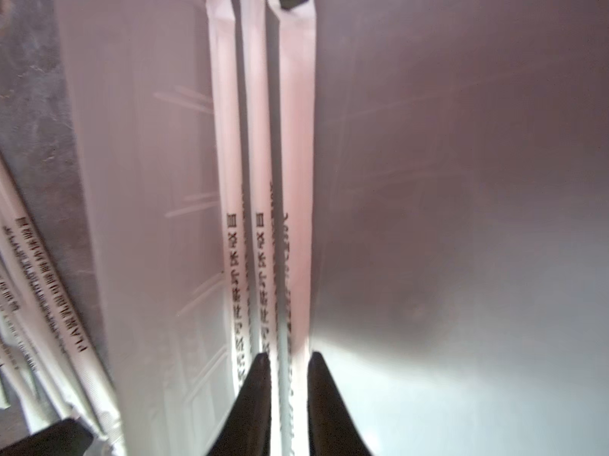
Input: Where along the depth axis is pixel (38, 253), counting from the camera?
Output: 6.2 in.
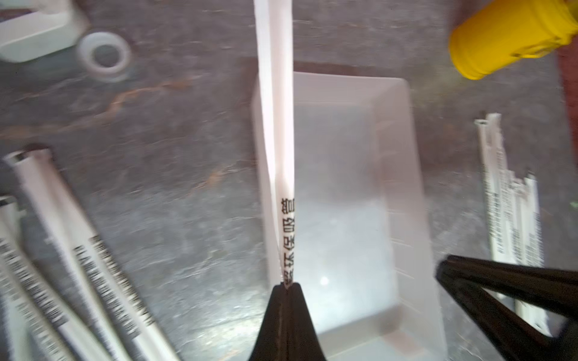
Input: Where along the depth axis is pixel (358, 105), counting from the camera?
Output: 10.8 in.
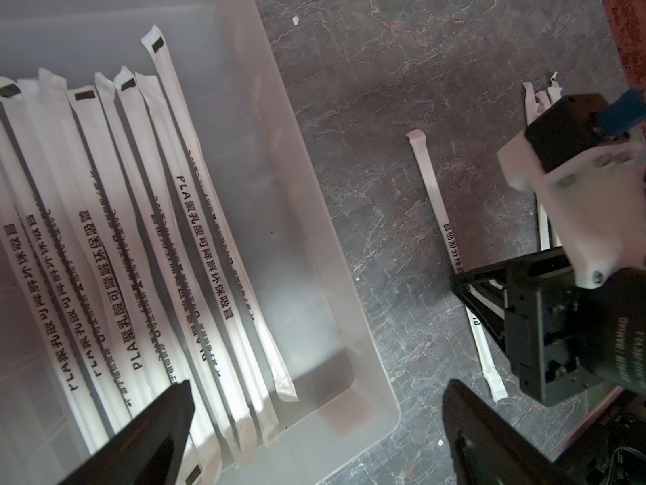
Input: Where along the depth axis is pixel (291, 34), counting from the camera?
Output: 8.5 in.
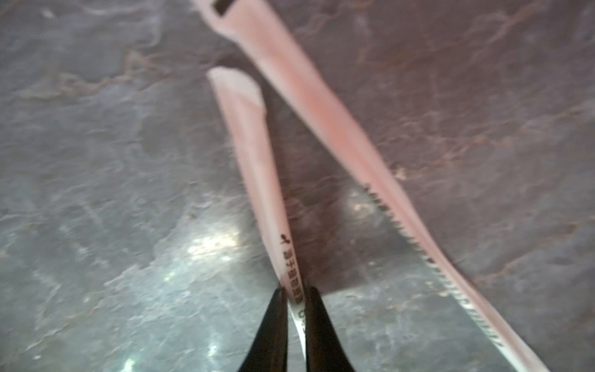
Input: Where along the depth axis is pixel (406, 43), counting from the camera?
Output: 2.5 in.
